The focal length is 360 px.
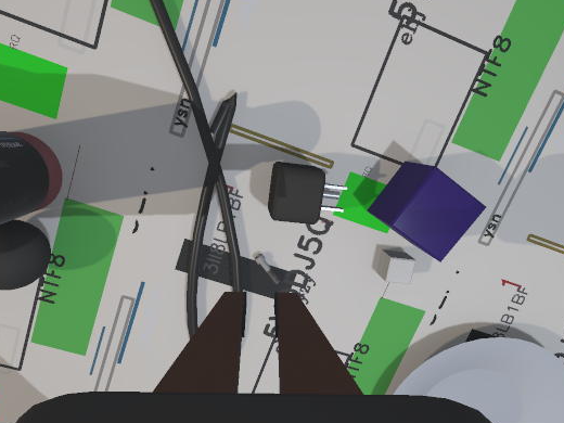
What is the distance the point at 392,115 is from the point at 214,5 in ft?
0.396

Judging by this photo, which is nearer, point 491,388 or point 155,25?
point 155,25

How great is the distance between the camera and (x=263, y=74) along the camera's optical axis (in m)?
0.209

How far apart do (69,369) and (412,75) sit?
29.3 centimetres

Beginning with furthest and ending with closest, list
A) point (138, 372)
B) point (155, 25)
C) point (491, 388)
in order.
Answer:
point (491, 388), point (138, 372), point (155, 25)

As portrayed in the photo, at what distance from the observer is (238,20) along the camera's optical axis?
0.662 ft

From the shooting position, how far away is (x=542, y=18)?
22.1 cm

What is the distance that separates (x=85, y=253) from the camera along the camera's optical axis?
8.64 inches

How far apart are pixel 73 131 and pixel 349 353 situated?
23.2 centimetres

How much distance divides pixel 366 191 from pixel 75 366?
228mm

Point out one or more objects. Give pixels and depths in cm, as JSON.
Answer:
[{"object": "cube", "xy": [426, 208], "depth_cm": 19.6}, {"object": "plate", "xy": [502, 384], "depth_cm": 27.1}, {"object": "block", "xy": [396, 267], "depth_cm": 22.6}, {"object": "ball", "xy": [8, 255], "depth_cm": 17.9}, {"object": "plug", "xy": [299, 193], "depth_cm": 19.1}, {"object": "bolt", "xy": [267, 267], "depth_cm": 22.9}]

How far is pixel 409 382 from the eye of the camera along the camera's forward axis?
247 millimetres

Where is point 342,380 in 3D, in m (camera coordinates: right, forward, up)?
(0.015, 0.086, -0.041)

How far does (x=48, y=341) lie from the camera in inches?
9.01

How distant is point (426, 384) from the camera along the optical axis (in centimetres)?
25.6

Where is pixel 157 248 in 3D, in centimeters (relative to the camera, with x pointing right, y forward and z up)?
(-8.0, 22.4, -2.4)

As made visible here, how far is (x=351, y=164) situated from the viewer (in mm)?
226
